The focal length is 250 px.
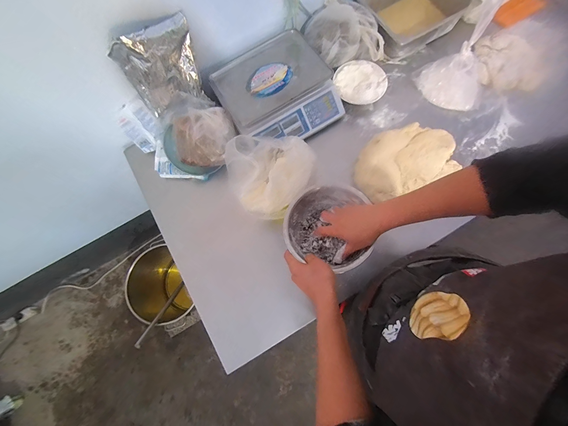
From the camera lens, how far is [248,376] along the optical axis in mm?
1416

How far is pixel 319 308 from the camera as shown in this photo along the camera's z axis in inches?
18.37

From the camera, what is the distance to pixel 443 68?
0.803 metres

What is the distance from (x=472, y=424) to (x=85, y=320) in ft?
6.328

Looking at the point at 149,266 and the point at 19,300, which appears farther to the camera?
the point at 19,300

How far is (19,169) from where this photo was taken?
3.737 ft

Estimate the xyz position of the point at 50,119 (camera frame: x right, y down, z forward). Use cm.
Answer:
(-103.3, -41.2, 111.1)

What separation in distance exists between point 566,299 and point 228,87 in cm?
85.2

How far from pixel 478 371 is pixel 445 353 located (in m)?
0.042

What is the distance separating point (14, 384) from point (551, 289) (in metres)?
2.435

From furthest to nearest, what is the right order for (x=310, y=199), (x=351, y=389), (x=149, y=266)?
(x=149, y=266), (x=310, y=199), (x=351, y=389)

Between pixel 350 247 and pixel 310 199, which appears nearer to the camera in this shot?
pixel 350 247

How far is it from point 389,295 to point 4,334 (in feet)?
7.257

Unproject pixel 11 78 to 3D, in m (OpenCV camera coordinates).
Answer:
(-1.065, -0.526, 0.984)

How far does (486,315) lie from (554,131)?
38.46 inches

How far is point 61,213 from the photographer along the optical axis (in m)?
1.292

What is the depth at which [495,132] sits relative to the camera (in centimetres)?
81.8

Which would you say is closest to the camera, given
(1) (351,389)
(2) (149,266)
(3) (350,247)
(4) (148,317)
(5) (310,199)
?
(1) (351,389)

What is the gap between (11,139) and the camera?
1.083 metres

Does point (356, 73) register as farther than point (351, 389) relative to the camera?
Yes

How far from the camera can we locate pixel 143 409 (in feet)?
4.827

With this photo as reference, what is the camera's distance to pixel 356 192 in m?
0.580

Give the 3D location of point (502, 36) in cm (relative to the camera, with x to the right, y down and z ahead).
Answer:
(75.0, -60.8, 86.4)
